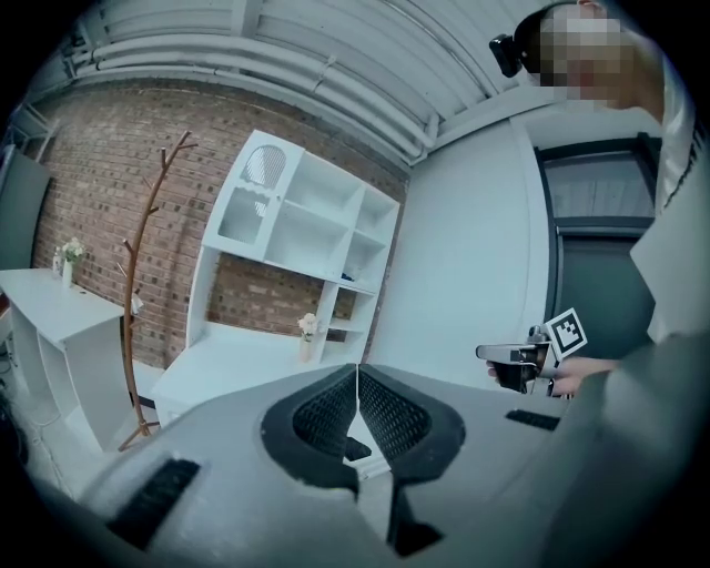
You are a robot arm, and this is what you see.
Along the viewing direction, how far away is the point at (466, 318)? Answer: 84.4 cm.
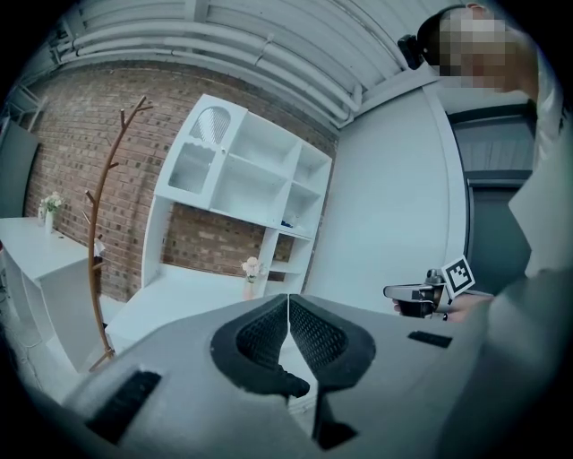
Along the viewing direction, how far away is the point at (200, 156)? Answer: 58.0 cm.
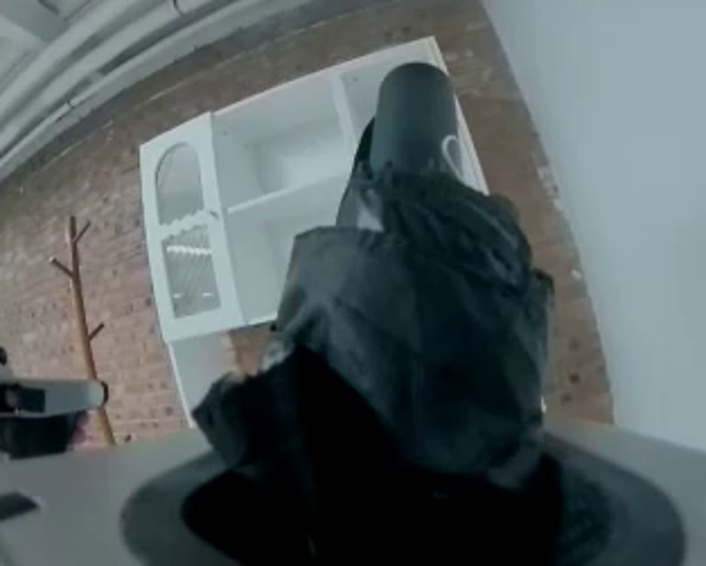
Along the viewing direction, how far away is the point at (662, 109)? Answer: 42.7 cm.
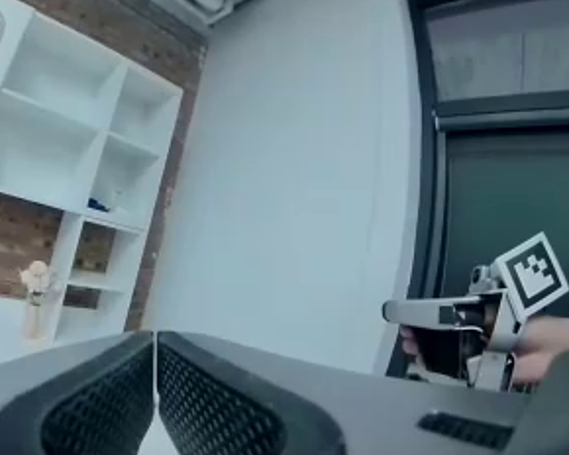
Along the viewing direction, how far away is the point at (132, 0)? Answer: 119.7 cm.
